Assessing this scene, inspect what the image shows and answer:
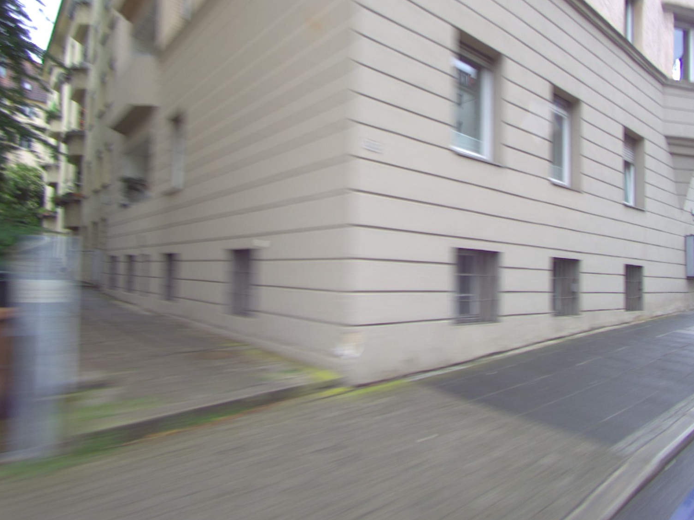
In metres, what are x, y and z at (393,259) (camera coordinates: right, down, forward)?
(0.51, 0.00, 5.02)

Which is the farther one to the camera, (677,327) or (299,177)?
(677,327)

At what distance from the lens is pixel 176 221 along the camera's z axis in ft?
29.2

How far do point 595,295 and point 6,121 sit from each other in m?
17.0

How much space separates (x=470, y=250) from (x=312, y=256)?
2296 millimetres

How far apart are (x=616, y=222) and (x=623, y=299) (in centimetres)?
214

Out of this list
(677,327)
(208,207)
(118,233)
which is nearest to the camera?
(208,207)

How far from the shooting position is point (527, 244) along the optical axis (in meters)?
6.73

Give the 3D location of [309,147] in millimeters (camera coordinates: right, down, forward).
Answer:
(-438, -1278, 5335)

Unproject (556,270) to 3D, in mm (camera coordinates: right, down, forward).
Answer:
(3786, 177, 8257)

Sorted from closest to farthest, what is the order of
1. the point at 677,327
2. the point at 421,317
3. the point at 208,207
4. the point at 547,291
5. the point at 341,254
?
the point at 341,254 → the point at 547,291 → the point at 208,207 → the point at 677,327 → the point at 421,317

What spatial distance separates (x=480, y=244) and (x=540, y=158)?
207cm

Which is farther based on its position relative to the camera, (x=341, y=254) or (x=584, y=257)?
(x=584, y=257)

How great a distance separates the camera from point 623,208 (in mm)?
8953

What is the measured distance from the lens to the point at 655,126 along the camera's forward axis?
1021cm

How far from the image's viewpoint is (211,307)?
24.2ft

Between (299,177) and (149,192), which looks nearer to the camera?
(299,177)

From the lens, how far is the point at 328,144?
504 cm

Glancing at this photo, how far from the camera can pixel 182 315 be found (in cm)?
844

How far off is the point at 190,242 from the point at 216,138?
190cm

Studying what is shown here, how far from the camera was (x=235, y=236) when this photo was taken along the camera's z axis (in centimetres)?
680

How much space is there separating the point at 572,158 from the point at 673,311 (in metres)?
5.21

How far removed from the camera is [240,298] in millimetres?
6852
